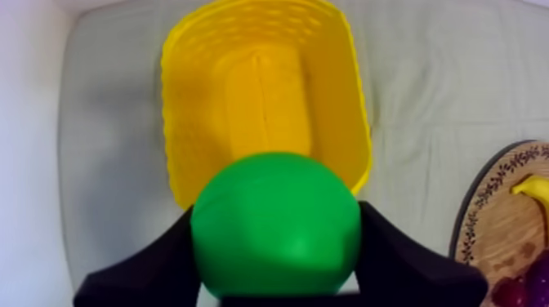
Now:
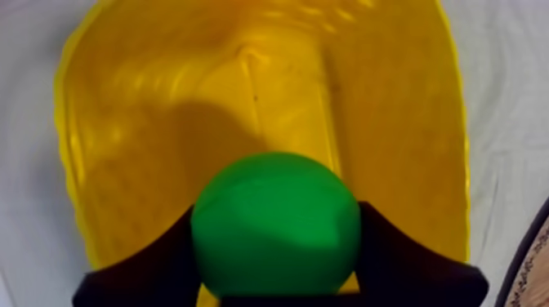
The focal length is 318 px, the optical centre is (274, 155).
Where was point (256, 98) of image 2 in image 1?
[260, 81]
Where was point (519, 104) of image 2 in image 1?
[445, 91]
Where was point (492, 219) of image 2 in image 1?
[430, 173]
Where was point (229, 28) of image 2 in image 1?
[247, 41]
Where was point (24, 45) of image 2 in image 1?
[115, 43]
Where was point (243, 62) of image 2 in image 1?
[253, 60]
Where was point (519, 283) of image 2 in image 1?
[467, 234]
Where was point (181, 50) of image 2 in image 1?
[220, 50]
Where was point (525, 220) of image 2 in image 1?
[464, 180]
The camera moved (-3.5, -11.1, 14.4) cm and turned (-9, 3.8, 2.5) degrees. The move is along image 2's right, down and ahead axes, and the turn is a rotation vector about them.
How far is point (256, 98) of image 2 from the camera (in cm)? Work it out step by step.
Same point in image 1: (260, 81)
Lens distortion: small
With the camera's turn undone = (260, 81) rotated by (9, -3.8, -2.5) degrees = (233, 26)
Shift in y = 26 - 98 = -72 px
Pixels from centre = 26 - 155 = -129 px
Depth = (focal length * move down - pixels from centre * move ahead) / shift = (318 * (-11.1) - (-129) * 14.4) / (-72) = (-3529.8 - (-1857.6)) / (-72) = -1672.2 / (-72) = 23.2 cm
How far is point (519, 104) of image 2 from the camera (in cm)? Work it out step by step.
Same point in image 1: (445, 91)
Lens distortion: too large to triangulate
Estimated depth ~ 24.2 cm
